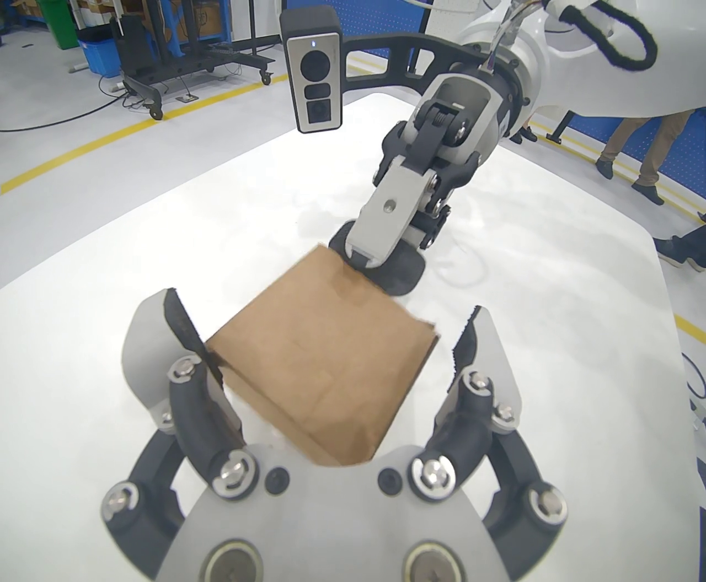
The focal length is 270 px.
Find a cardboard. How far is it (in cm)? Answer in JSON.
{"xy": [324, 354], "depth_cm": 11.7}
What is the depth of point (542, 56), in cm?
15.5
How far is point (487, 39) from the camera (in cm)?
15.3
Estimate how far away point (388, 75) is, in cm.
18.1
